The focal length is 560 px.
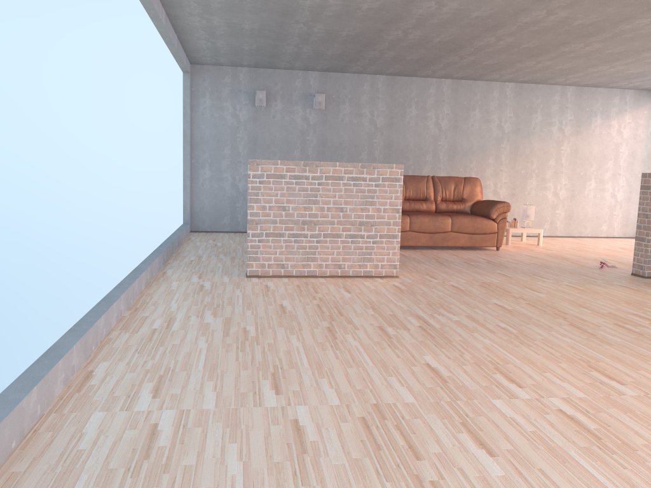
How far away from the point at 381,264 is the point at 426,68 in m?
3.97

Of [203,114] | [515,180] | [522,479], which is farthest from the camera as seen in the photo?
[515,180]

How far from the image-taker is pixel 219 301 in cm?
414

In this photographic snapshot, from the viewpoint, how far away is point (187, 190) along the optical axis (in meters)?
8.38

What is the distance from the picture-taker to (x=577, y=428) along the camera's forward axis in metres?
2.20

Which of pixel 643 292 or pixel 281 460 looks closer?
pixel 281 460

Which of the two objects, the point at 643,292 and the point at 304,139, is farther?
the point at 304,139

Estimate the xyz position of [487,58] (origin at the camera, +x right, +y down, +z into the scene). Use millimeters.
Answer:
(2072, -2374, 7221)

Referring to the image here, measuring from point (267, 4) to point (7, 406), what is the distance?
4284mm

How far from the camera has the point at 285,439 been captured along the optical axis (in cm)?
204

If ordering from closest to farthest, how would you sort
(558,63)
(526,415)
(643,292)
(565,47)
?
(526,415)
(643,292)
(565,47)
(558,63)

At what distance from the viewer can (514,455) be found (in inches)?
77.8

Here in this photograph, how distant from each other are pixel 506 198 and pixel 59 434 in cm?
832

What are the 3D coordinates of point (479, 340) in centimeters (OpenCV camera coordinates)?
(91, 58, 334)

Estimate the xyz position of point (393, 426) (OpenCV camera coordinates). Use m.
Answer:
(0.26, 0.70, 2.18)

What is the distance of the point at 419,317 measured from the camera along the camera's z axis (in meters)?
3.85

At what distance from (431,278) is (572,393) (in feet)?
9.11

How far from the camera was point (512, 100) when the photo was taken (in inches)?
355

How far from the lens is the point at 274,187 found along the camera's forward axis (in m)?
5.02

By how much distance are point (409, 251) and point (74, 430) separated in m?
5.45

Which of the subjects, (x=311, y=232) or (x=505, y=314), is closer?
(x=505, y=314)

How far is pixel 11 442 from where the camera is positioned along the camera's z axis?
6.19 feet

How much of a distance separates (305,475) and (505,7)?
4.62 m
